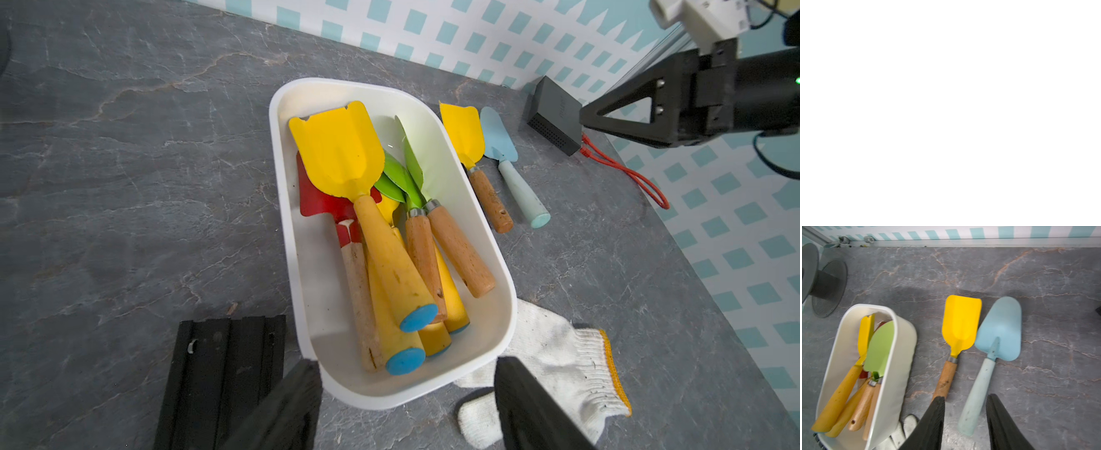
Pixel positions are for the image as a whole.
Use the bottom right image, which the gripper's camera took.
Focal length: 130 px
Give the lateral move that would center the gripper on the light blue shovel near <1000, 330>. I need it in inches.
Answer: 2.2 inches to the right
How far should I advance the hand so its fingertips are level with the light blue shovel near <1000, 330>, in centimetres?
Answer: About 12.2 centimetres
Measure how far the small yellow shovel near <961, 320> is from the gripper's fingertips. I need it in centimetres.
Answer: About 14.9 centimetres
